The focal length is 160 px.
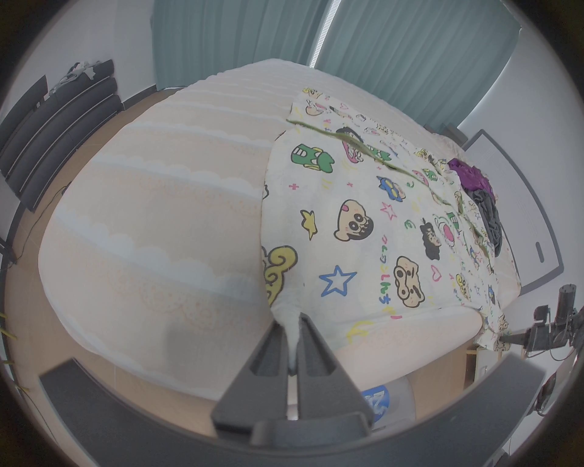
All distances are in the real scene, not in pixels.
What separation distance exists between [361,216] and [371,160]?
0.474 ft

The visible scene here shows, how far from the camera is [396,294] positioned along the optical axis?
0.14m

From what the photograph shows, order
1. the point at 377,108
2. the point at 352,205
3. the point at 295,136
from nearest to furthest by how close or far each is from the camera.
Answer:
1. the point at 352,205
2. the point at 295,136
3. the point at 377,108

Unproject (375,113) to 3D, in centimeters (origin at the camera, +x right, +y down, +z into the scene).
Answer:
(32.0, -45.2, 45.8)

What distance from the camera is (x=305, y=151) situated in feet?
0.68

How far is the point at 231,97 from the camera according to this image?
0.776ft

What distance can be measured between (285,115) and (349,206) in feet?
0.67

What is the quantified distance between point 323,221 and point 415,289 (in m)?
0.14

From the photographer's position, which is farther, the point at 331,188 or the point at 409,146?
the point at 409,146

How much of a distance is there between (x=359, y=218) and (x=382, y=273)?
68 mm

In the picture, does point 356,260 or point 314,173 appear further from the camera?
point 314,173

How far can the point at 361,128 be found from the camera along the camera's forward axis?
307 mm

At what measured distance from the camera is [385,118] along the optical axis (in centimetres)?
47.0

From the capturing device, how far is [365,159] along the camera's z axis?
0.24 meters

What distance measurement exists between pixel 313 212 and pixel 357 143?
204mm

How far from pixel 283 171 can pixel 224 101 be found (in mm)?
206

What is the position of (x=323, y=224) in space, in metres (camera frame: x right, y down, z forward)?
(0.034, -0.009, 0.159)

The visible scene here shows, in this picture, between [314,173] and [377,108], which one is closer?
[314,173]

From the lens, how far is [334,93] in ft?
1.47

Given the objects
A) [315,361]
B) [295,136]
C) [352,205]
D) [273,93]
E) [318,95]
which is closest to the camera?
[315,361]

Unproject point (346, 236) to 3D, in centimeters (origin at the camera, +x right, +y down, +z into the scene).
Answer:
(5.9, 0.4, 16.1)

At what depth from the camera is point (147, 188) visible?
0.12m

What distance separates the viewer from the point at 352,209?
7.07 inches
